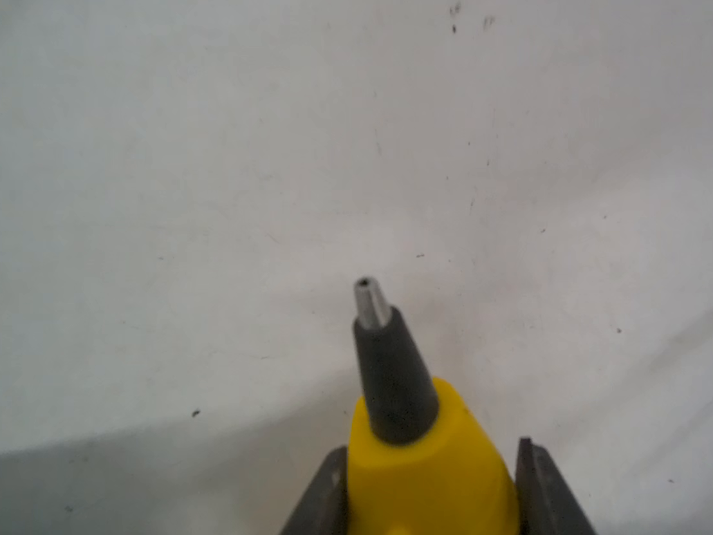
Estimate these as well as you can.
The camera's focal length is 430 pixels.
Operator: depth from camera for the point at 406,166
Robot: 15.0 centimetres
Operator: depth from camera for the point at 271,79
Robot: 15.3 centimetres
Operator: depth from camera for the point at 457,252
Robot: 15.1 centimetres
Operator: depth from camera for the point at 693,376
Robot: 14.5 centimetres
Operator: depth from camera for the point at 650,373
Robot: 14.7 centimetres
Operator: depth from camera for the point at 470,488
Robot: 7.7 centimetres
